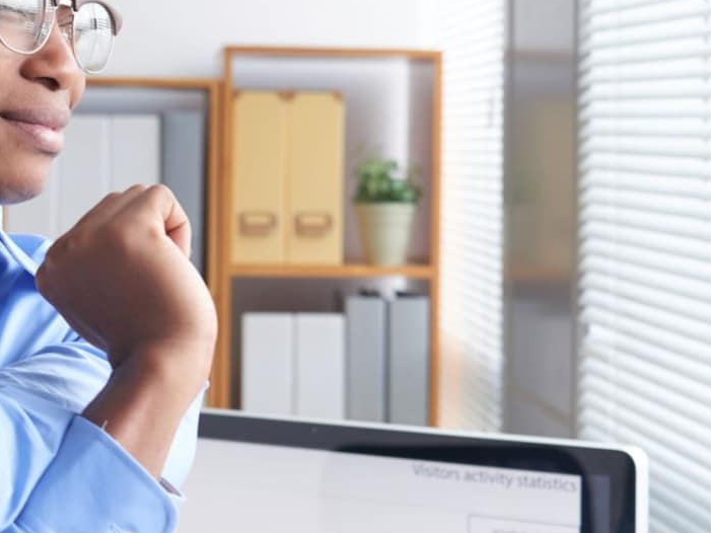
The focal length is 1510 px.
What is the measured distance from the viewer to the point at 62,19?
3.41ft

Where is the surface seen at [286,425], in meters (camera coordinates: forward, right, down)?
(1.45, -0.07, 0.15)

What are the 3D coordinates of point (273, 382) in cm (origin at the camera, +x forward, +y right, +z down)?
(324, -18, 25)

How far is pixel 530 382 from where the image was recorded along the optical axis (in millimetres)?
2611

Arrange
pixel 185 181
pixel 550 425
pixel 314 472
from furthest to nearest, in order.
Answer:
pixel 185 181 > pixel 550 425 > pixel 314 472

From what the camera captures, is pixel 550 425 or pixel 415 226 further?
pixel 415 226

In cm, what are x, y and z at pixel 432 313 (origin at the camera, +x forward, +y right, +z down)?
(332, 17, 10)

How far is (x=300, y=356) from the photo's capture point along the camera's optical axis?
3.25m

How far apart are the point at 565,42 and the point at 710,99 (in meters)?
0.55

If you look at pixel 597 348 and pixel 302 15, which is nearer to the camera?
pixel 597 348

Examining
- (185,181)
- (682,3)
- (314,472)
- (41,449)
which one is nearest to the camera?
(41,449)

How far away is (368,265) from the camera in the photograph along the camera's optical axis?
10.8 feet

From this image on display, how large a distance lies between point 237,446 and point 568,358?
1029mm

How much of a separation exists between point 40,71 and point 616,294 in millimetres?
1333

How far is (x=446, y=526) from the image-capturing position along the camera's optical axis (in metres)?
1.38

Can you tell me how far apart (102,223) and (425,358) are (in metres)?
2.38

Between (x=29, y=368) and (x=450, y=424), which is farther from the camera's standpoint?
(x=450, y=424)

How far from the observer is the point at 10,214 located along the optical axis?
3.12 m

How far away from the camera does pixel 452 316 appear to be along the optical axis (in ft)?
11.4

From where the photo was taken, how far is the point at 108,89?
11.0ft

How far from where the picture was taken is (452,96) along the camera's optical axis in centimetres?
343

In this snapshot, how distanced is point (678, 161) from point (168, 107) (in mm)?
1644

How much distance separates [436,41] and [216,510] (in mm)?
2201
